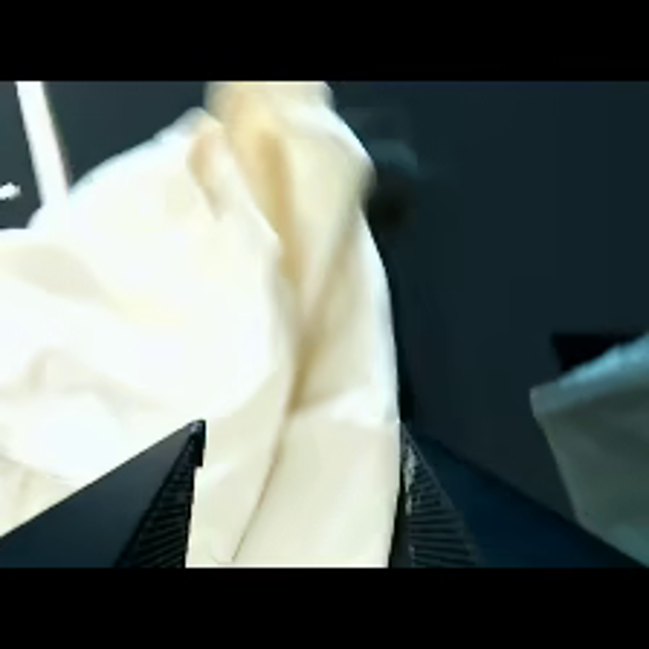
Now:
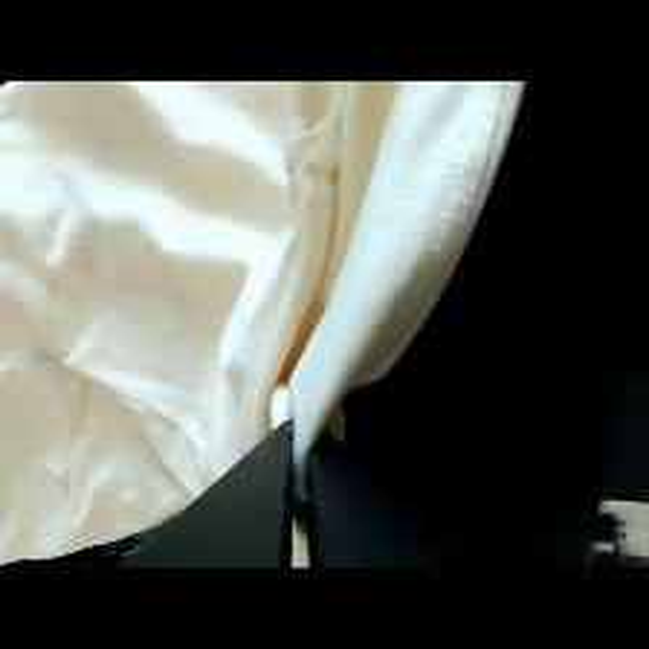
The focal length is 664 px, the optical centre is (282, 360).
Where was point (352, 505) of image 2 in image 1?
on the gripper
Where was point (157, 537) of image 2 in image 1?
on the gripper
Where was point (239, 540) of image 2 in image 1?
on the gripper
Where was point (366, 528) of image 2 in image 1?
on the gripper
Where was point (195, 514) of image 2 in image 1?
on the gripper
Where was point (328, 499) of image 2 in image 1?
on the gripper
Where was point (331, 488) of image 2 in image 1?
on the gripper
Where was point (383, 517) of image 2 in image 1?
on the gripper
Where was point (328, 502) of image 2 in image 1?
on the gripper
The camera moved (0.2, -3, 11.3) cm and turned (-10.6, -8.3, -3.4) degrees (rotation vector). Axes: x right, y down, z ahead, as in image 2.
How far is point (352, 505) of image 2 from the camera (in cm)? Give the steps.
In image 1: it moves with the camera, so can't triangulate
Depth by eye ≈ 11.7 cm
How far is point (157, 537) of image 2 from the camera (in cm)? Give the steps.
In image 1: it moves with the camera, so can't triangulate
Depth by eye ≈ 10.8 cm
